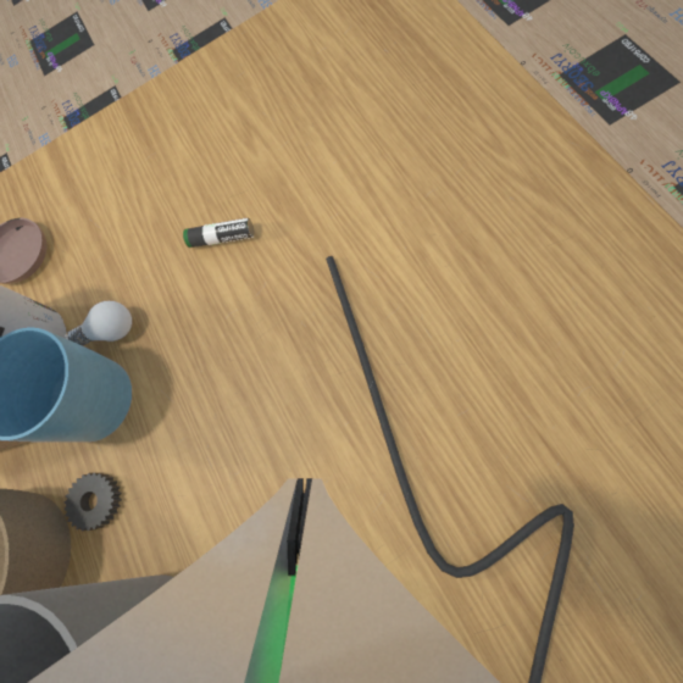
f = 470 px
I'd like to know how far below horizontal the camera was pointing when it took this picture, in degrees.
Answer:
71°
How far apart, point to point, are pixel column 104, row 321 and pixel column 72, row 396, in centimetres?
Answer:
6.7 cm
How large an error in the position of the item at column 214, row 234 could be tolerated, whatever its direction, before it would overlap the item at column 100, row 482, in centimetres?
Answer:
16.8 cm
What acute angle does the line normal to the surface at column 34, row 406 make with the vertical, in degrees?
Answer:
86°
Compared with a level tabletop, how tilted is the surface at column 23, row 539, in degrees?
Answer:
89°
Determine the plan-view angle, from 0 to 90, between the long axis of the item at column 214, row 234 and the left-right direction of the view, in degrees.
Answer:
4°
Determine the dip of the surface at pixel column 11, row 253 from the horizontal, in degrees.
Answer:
0°
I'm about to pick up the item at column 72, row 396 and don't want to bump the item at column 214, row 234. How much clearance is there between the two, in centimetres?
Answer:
9.8 cm
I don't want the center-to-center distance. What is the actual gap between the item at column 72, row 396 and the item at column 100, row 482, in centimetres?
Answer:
2.1 cm
